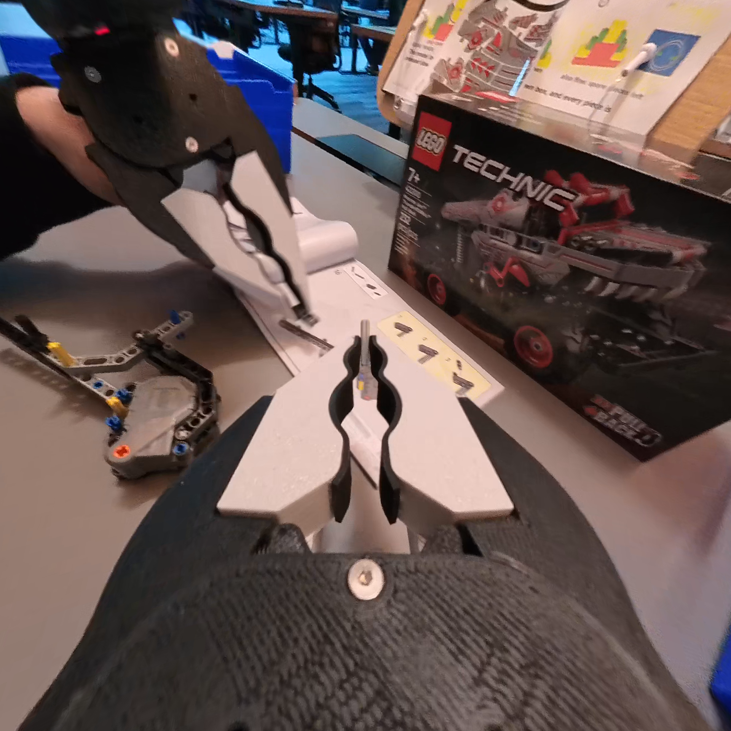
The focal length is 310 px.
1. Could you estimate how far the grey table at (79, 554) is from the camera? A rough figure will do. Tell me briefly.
Around 14 centimetres.
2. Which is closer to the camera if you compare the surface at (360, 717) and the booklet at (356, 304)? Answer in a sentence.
The nearer one is the surface at (360, 717).
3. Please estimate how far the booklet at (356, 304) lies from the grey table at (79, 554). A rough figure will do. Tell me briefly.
Estimated: 23 centimetres.
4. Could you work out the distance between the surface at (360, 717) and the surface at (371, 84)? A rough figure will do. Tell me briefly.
approx 593 centimetres
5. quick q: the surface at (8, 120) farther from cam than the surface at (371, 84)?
no
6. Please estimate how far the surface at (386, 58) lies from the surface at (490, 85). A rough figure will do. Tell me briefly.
Roughly 16 centimetres.
